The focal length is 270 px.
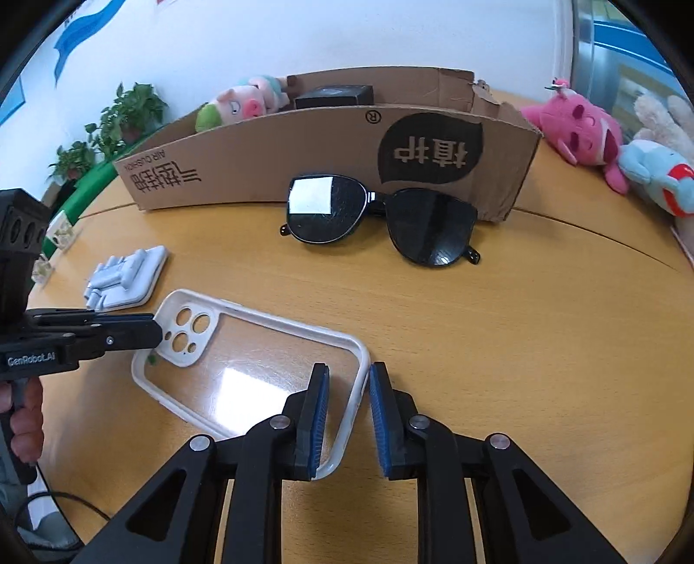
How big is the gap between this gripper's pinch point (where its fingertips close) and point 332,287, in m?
0.056

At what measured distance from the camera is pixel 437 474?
2.19 inches

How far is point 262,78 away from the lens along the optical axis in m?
0.307

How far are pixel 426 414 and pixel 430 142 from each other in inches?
5.99

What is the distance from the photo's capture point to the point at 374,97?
0.371 meters

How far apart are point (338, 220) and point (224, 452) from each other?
14.5 centimetres

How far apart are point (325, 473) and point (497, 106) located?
0.326 metres

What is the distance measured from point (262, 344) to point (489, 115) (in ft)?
1.003

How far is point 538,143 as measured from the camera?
11.1cm

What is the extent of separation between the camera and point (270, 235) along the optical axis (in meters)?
0.198

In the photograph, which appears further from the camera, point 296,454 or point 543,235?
point 543,235

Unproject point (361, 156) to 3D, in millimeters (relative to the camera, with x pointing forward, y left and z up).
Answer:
(159, -10, 96)

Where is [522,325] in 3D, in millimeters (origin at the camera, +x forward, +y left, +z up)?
(132, -102, -14)

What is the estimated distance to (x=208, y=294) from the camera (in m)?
0.172

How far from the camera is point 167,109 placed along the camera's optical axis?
826 mm

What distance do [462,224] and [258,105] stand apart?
13.68 inches

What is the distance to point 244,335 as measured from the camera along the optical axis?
0.491 ft

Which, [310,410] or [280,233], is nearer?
[310,410]

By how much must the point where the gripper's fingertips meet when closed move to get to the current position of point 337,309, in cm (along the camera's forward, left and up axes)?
(2.4, 0.7, 3.1)

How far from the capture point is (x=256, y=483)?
0.052 metres

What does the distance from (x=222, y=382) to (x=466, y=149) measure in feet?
0.654

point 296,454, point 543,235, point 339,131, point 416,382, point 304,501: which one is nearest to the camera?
point 296,454

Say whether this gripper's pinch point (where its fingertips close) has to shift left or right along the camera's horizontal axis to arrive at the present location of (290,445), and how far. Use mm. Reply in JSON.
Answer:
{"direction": "left", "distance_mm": 18}

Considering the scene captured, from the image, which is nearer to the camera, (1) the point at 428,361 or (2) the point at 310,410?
(2) the point at 310,410

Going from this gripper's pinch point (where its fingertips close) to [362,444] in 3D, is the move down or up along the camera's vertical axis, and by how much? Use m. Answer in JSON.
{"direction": "down", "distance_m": 0.029}

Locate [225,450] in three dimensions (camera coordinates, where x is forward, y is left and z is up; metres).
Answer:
(0.068, 0.038, -0.047)

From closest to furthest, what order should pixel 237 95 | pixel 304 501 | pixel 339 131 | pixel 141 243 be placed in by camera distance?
pixel 304 501 → pixel 339 131 → pixel 141 243 → pixel 237 95
